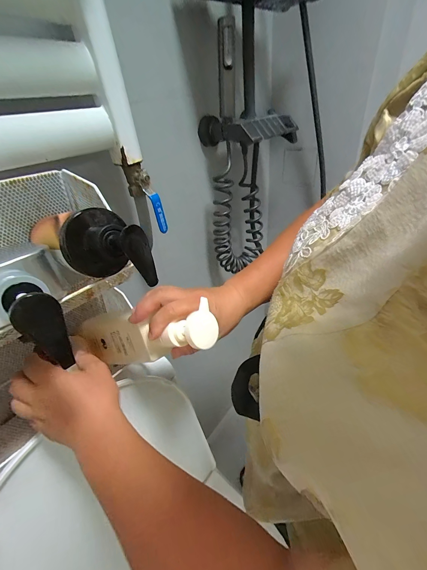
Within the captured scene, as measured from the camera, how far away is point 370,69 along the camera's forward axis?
1.981 feet

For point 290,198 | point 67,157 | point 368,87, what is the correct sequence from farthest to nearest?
point 290,198, point 368,87, point 67,157

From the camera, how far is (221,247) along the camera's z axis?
69.7 centimetres

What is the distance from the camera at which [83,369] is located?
28.2cm

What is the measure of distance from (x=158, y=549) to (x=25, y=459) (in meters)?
0.227

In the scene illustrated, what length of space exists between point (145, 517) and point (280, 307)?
18.9 cm

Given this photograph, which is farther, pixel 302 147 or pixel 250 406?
pixel 302 147

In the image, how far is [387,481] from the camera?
0.103m

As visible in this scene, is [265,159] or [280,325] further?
[265,159]

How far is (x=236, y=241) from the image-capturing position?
0.826 metres

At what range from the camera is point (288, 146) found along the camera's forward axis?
0.761m

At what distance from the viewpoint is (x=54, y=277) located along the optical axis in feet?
0.834

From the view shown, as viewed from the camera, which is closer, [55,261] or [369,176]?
[369,176]

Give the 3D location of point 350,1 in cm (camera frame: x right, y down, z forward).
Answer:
(28.3, -58.3, 53.1)

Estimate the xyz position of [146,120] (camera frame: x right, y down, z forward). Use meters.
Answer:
(-0.155, -0.379, 0.594)

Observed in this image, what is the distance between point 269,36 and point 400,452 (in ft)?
2.813

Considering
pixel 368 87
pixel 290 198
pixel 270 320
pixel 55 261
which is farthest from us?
pixel 290 198

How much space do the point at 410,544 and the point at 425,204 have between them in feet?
0.539

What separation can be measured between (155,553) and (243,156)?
0.641m

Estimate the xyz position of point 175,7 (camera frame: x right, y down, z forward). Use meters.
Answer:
(-0.071, -0.516, 0.478)

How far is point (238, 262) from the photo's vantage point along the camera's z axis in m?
0.714

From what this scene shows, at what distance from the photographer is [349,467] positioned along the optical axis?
114 millimetres

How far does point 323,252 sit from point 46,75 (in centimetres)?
35.4
